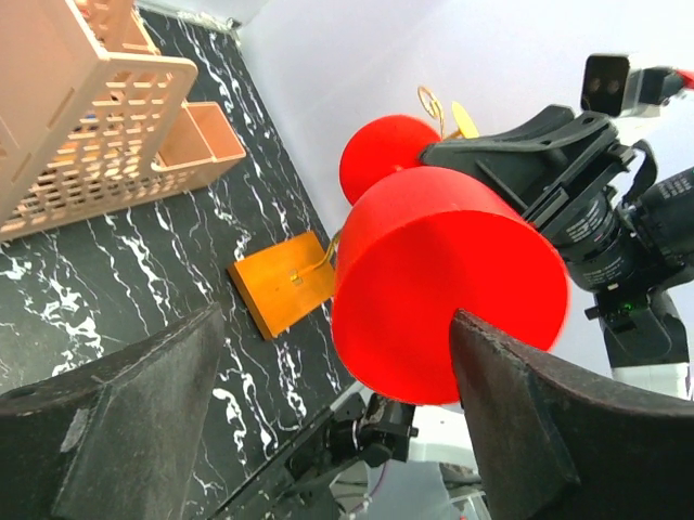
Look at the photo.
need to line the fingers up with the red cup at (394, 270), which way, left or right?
right
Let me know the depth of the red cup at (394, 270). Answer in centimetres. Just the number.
15.6
